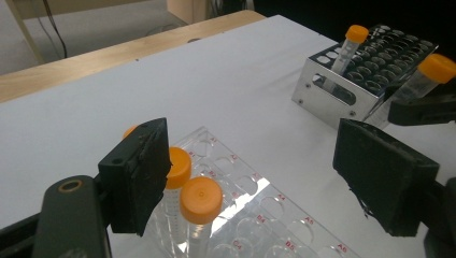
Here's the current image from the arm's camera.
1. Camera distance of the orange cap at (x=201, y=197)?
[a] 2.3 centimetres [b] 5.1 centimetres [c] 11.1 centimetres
c
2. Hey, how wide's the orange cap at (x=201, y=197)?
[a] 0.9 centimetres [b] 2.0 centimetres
b
